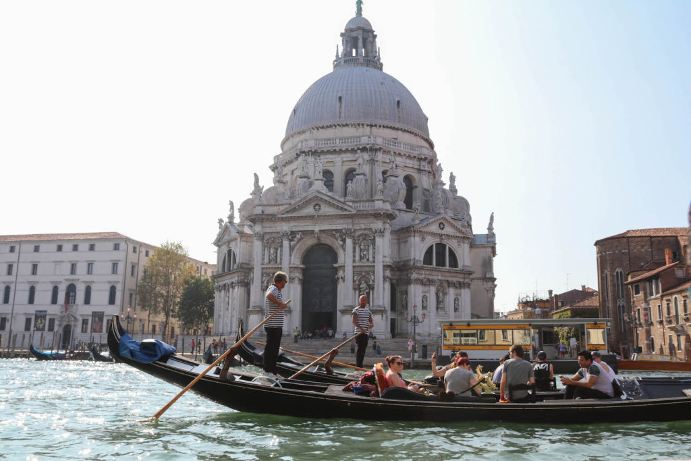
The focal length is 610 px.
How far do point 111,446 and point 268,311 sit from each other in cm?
295

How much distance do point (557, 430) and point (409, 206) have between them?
34.0 metres

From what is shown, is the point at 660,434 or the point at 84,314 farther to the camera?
the point at 84,314

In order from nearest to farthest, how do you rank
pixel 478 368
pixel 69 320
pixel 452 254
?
pixel 478 368, pixel 452 254, pixel 69 320

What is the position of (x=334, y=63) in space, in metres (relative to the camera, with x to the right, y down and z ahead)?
(-0.93, -14.01, 51.03)

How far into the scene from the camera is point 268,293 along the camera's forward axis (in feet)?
30.9

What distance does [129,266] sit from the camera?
51.2 meters

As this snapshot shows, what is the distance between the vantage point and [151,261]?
163 ft

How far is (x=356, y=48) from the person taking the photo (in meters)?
50.5

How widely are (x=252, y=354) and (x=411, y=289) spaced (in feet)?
86.3

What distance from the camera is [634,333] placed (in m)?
37.0

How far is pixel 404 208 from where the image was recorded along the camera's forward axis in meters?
39.9

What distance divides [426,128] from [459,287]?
13812 mm

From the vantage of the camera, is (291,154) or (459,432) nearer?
(459,432)

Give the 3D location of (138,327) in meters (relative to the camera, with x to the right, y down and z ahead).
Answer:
(-17.92, 8.42, 52.81)

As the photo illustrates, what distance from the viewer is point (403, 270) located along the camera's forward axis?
125 feet

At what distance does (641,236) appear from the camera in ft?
129

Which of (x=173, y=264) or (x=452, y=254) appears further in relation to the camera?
(x=173, y=264)

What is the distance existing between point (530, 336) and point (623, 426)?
1479 centimetres

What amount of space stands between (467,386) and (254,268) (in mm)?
28664

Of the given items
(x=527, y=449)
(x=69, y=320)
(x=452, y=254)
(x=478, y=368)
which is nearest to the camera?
(x=527, y=449)

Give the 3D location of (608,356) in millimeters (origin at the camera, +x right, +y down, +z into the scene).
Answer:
(9205, 4419, 21344)

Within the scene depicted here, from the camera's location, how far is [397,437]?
8258 millimetres
